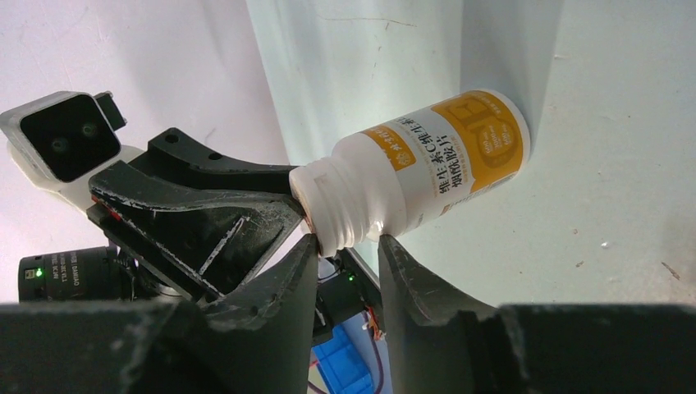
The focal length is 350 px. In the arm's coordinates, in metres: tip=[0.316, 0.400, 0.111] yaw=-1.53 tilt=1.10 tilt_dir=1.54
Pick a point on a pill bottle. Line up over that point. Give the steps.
Pill bottle: at (416, 164)
Going straight down, the gripper lands at: (491, 179)
Offset right in the picture ≈ -0.003 m
Offset up in the picture ≈ 0.026 m
Picture right, in the arm's axes = (cos(yaw), sin(yaw)) = (cos(-1.53), sin(-1.53)) = (0.041, -0.999)
Picture up, in the arm's axes = (-sin(yaw), cos(yaw)) = (0.999, 0.041)
Move = offset right · picture right + offset up · picture up = -0.003 · (0.041, -0.999) + 0.026 · (0.999, 0.041) = (0.026, 0.004) m
New position = tip + move = (0.316, 0.400) + (0.026, 0.004) = (0.342, 0.404) m
Distance to move = √(0.026² + 0.004²) = 0.026 m
Lined up before the move (within 0.02 m)? 0.026 ≥ 0.02, so no
